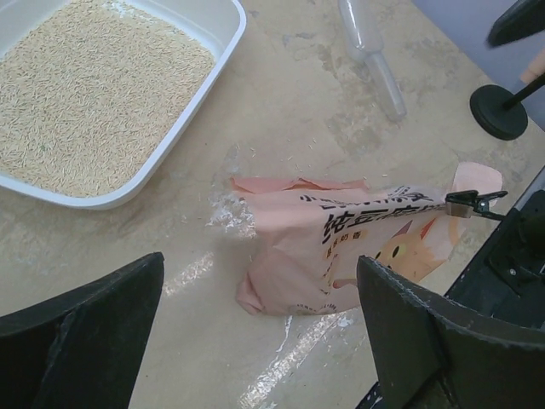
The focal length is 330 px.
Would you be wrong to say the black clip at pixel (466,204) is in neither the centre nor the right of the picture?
yes
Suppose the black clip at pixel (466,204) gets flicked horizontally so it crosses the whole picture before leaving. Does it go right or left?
left
